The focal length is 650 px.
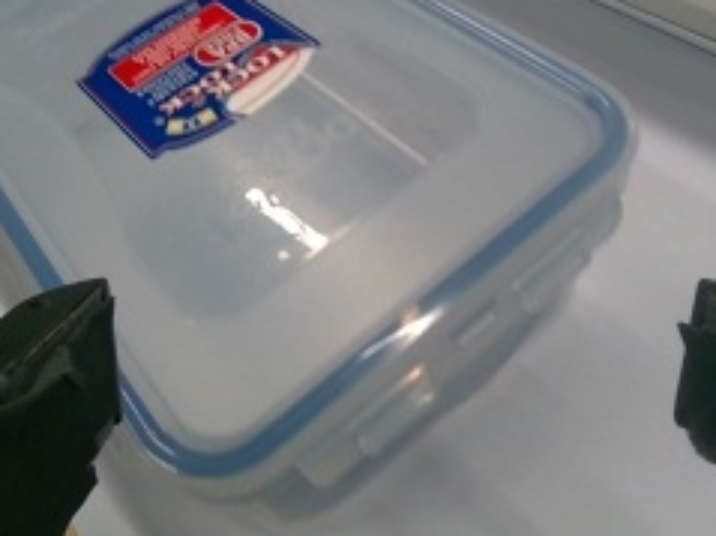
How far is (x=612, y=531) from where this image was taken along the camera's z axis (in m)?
0.159

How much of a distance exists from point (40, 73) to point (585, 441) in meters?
0.180

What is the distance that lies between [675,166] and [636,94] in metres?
0.035

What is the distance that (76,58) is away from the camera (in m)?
0.183

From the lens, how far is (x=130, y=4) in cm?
19.2

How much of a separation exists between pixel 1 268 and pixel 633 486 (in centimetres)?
21.6

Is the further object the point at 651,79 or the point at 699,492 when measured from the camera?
the point at 651,79

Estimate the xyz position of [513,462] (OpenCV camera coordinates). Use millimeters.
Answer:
(41, 51, 171)

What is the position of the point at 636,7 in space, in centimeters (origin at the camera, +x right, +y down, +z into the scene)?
(10.5, -9.9, 24.9)

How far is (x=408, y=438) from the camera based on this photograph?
0.583ft

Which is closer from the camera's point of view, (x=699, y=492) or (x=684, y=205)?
(x=699, y=492)

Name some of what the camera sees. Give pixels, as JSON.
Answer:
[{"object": "box", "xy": [277, 214]}]

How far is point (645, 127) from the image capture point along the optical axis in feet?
0.739

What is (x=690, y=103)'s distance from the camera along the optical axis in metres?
0.228

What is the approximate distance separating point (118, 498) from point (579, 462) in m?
0.126

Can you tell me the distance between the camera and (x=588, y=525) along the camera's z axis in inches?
6.31

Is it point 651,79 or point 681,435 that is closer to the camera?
point 681,435

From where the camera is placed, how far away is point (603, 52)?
248 millimetres
